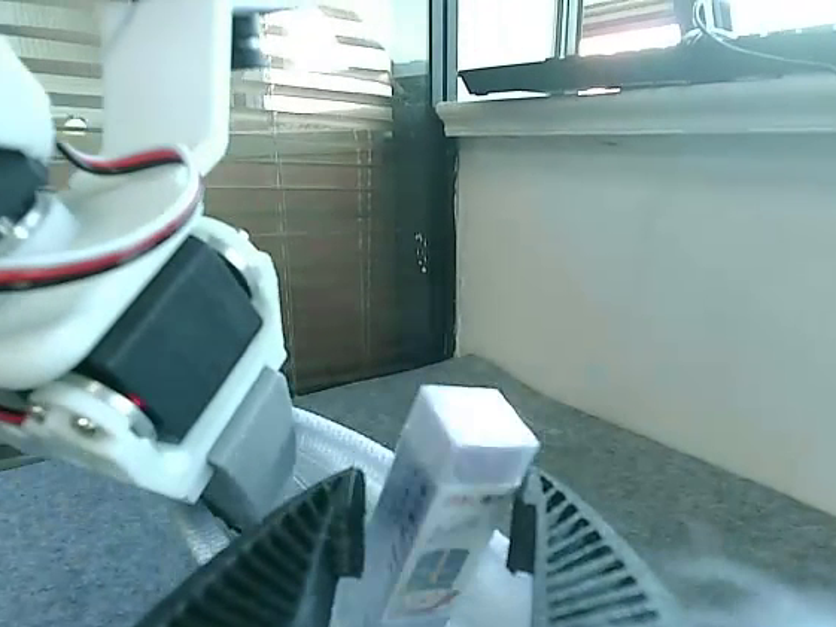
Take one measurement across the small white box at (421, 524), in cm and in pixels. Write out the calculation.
Real size ≈ 2.2 cm
Endpoints: (378, 503), (480, 553)
Apparent size = sqrt((480 - 378)^2 + (553 - 503)^2) = 114 px
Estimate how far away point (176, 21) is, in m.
0.13
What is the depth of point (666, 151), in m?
0.50
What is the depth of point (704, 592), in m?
0.39
